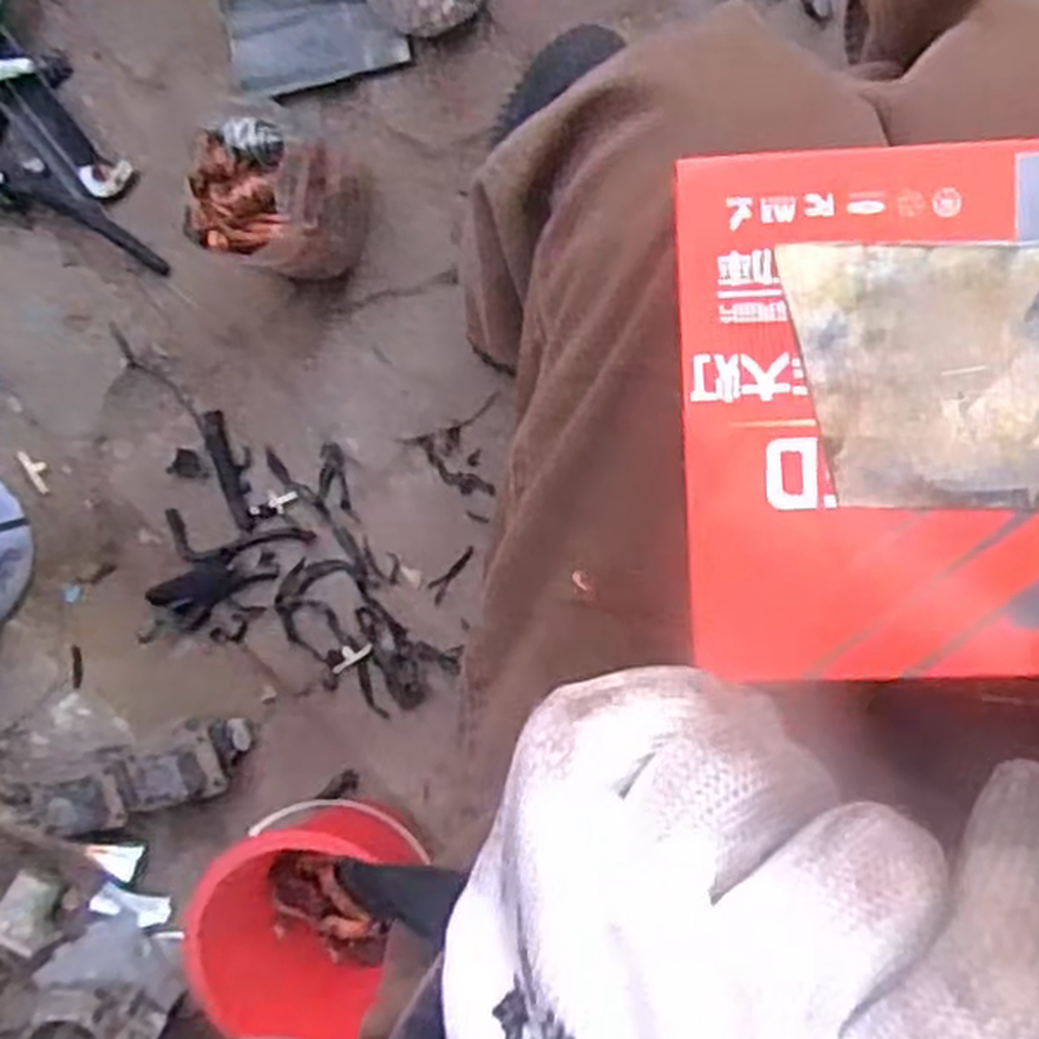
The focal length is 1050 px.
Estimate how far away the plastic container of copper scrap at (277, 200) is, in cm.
76.1
